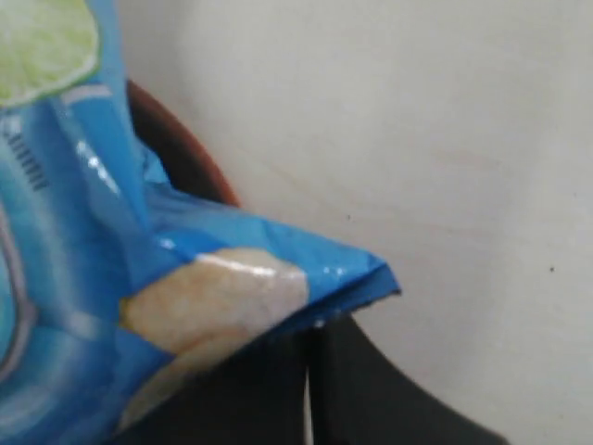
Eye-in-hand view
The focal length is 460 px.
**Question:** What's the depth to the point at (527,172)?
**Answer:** about 12.5 centimeters

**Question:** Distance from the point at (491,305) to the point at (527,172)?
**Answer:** about 3.7 centimeters

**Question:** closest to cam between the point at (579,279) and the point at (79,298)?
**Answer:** the point at (79,298)

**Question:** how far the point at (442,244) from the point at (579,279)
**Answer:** about 4.0 centimeters

